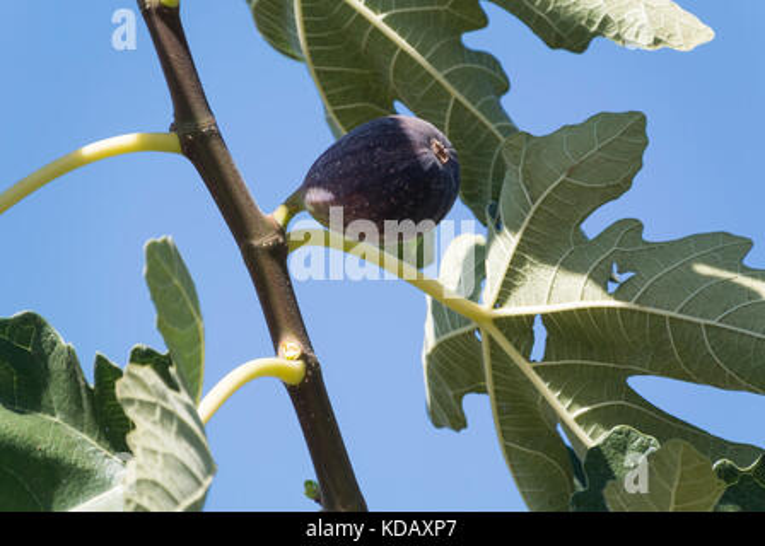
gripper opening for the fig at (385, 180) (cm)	3.8
